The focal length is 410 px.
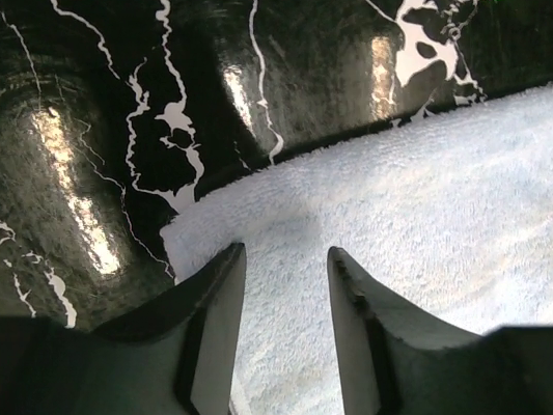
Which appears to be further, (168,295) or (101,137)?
(101,137)

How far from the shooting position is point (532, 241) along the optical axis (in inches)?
8.00

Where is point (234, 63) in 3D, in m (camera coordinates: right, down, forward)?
(-0.013, -0.046, 0.128)

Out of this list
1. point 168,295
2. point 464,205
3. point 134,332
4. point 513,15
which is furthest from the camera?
point 464,205

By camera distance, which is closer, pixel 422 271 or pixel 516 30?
pixel 516 30

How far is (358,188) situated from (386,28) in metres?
0.059

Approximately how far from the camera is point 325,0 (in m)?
0.128

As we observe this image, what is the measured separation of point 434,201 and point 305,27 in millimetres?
94

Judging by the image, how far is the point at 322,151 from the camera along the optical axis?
0.488 ft

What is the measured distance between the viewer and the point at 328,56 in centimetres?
13.7

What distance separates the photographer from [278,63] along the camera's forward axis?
13.2cm

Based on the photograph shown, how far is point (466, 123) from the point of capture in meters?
0.162

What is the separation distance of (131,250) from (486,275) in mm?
169

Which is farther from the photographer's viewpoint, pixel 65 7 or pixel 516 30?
pixel 516 30

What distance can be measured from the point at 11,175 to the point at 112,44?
0.050 metres

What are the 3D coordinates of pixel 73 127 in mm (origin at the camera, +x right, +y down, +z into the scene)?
(-61, -24, 122)

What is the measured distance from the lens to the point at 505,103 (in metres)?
0.166

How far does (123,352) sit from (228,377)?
0.076m

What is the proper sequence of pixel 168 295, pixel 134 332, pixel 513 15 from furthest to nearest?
pixel 513 15, pixel 168 295, pixel 134 332

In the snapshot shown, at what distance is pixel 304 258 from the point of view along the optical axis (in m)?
0.166

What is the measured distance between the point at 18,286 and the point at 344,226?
0.392 feet

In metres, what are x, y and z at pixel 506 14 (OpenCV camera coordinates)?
(0.089, -0.075, 0.150)

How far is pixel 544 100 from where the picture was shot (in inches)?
6.71
